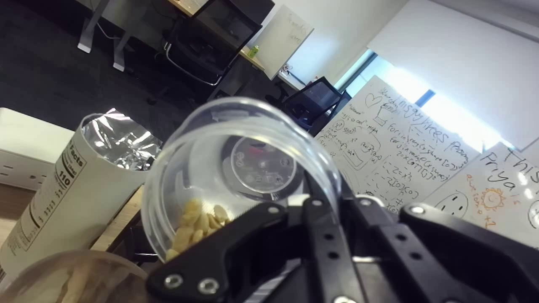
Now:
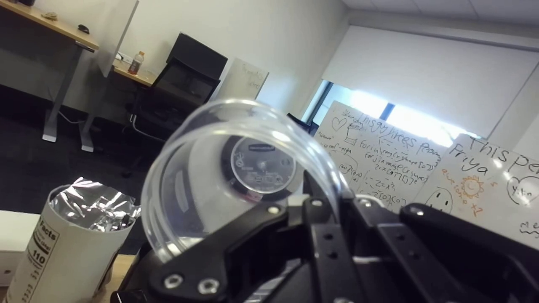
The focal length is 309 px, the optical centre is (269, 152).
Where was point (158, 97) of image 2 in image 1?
[196, 29]
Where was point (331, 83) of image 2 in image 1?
[375, 54]
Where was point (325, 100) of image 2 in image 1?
[364, 71]
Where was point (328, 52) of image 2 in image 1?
[381, 20]
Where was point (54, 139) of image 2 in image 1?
[88, 49]
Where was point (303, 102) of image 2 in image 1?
[341, 67]
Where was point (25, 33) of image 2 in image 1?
out of view
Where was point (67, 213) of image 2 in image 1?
[96, 143]
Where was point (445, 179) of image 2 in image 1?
[467, 184]
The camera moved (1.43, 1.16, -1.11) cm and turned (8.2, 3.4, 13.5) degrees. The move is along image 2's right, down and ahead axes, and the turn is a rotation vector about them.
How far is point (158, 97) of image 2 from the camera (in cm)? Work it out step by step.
In image 1: (196, 29)
Lens distortion: small
Corrected for the turn = (196, 29) rotated by (-8.2, -3.4, -13.5) degrees = (159, 97)
Disparity in x = 159 - 158 = 1 px, too small to triangulate
Estimated depth ~ 288.9 cm
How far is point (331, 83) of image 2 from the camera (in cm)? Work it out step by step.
In image 1: (375, 54)
Lens distortion: small
Corrected for the turn = (375, 54) rotated by (-8.2, -3.4, -13.5) degrees = (332, 83)
Disparity in x = 332 - 331 = 1 px, too small to triangulate
Estimated depth ~ 504.8 cm
